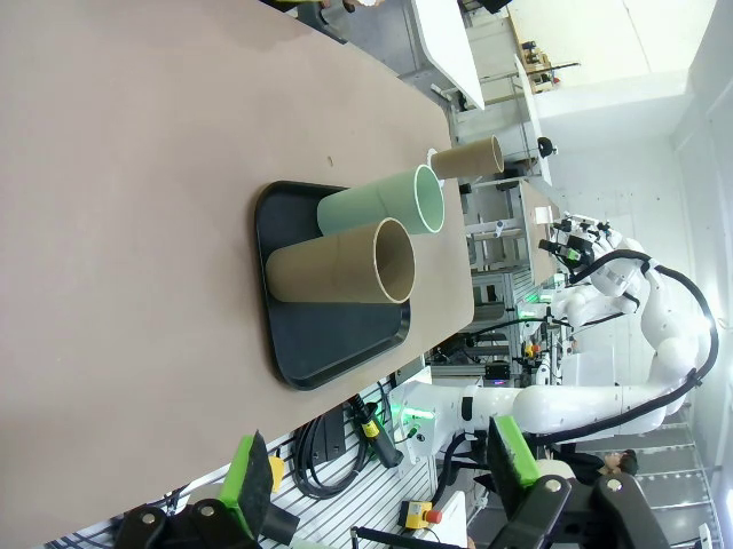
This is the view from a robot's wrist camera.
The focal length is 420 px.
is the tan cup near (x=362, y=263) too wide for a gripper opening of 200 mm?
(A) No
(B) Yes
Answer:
A
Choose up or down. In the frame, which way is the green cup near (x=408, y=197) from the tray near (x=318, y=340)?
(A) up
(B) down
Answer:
A
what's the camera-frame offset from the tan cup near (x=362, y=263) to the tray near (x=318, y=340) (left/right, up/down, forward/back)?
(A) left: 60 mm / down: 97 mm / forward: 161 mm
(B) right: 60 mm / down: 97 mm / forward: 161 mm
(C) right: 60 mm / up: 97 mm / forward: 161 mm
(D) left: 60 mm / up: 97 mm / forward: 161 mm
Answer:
A
